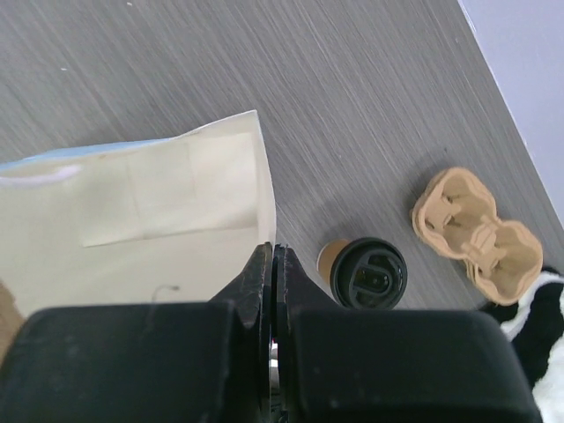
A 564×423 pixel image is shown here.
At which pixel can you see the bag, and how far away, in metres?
(141, 220), 0.388 metres

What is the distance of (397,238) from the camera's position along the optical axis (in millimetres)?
482

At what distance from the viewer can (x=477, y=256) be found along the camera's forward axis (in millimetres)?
463

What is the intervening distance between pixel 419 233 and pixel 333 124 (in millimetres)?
177

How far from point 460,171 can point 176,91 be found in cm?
36.0

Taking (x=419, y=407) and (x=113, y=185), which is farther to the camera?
(x=113, y=185)

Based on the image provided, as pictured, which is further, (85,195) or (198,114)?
(198,114)

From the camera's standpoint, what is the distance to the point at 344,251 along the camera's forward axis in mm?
368

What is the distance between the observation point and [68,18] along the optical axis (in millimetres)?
366

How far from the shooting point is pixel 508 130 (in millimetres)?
513

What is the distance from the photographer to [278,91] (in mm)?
426

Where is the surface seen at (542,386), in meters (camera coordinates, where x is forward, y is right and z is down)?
(0.416, 0.315, 0.213)

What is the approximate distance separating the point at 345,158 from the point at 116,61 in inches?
11.58

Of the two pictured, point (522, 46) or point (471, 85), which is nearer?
point (522, 46)

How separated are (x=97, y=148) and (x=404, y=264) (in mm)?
361

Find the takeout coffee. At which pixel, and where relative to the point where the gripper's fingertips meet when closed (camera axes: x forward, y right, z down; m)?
(370, 275), offset (0.214, 0.095, 0.050)

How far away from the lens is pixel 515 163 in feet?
1.71

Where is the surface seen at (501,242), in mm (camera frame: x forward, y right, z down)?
(489, 312, 45)

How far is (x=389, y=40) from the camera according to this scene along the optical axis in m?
0.46
